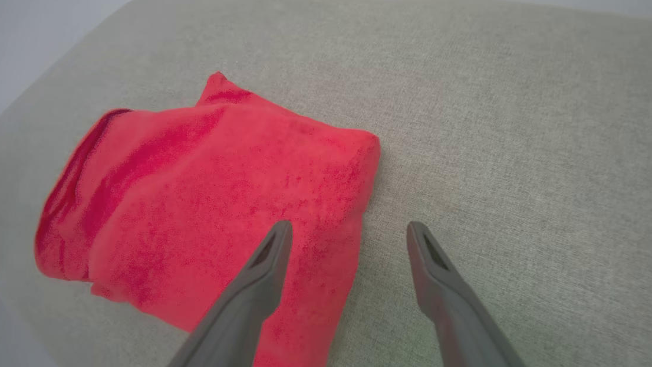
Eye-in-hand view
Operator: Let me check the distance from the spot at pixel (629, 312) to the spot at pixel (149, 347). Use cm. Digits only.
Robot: 28.7
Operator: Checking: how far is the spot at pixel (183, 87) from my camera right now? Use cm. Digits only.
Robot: 31.7
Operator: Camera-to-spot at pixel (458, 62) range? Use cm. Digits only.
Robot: 23.6
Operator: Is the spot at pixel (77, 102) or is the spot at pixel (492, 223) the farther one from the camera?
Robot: spot at pixel (77, 102)
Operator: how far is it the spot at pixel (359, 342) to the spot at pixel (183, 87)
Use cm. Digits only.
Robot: 30.0
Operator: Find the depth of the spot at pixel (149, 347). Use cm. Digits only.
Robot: 20.2
